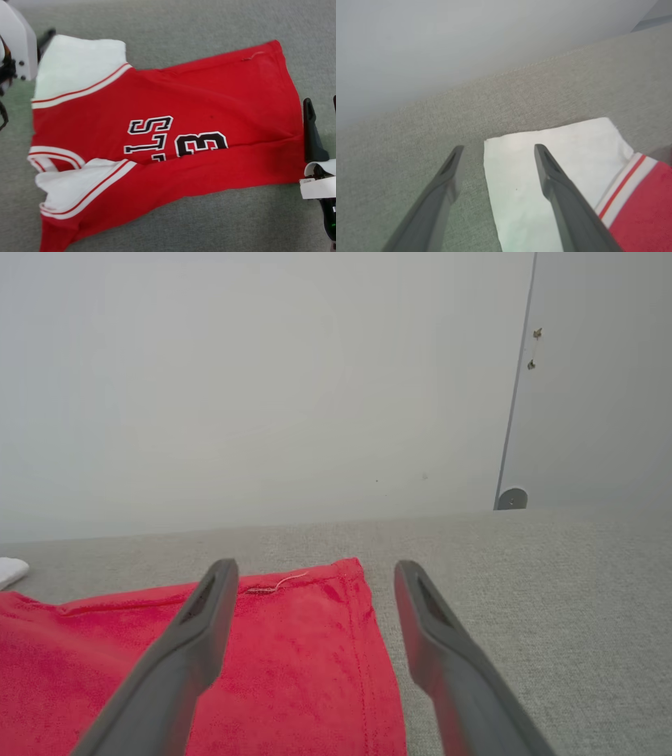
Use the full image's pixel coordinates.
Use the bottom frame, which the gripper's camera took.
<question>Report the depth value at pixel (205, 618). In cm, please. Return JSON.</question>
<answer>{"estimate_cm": 8.5}</answer>
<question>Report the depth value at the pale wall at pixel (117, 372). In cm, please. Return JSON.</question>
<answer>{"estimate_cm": 47.3}</answer>
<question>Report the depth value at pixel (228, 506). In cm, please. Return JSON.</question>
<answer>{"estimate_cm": 57.0}</answer>
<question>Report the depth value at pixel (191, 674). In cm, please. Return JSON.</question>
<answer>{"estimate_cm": 7.6}</answer>
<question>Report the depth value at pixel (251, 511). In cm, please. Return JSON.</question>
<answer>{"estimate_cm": 57.6}</answer>
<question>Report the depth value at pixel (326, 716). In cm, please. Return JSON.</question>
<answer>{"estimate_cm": 18.6}</answer>
